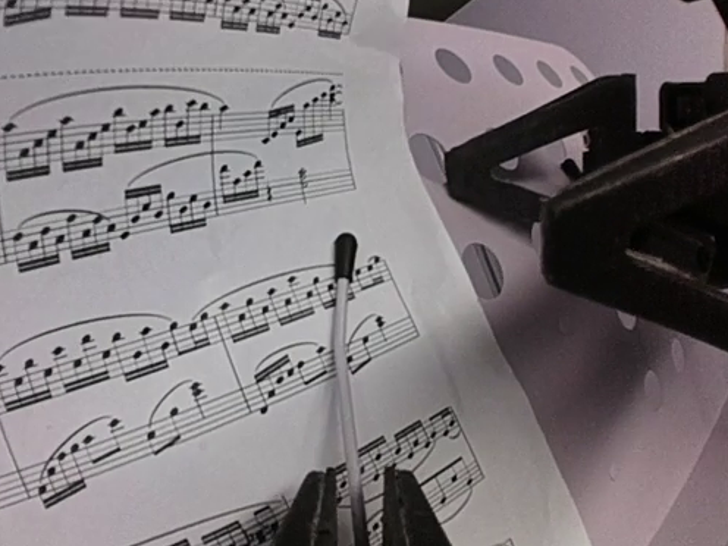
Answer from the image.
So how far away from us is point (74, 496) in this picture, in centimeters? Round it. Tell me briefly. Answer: The range from the camera to point (74, 496) is 8 centimeters.
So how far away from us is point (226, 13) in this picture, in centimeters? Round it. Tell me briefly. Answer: The range from the camera to point (226, 13) is 11 centimeters.
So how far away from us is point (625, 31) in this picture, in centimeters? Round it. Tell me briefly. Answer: The range from the camera to point (625, 31) is 55 centimeters.
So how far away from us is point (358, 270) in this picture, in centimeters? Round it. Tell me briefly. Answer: The range from the camera to point (358, 270) is 14 centimeters.
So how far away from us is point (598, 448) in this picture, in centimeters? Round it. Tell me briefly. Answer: The range from the camera to point (598, 448) is 17 centimeters.
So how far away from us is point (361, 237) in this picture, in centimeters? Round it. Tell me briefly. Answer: The range from the camera to point (361, 237) is 14 centimeters.
